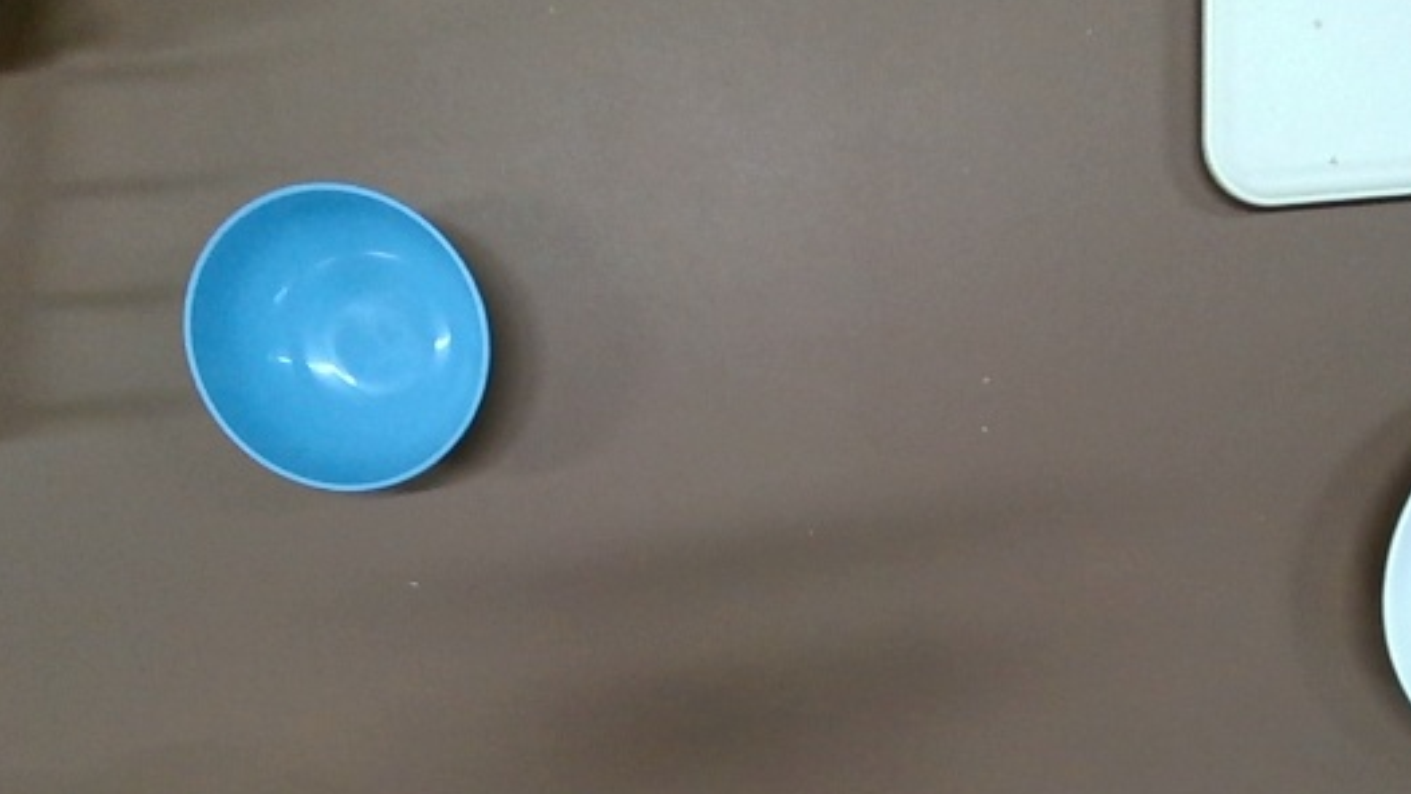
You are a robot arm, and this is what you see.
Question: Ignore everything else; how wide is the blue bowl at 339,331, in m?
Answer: roughly 0.132 m

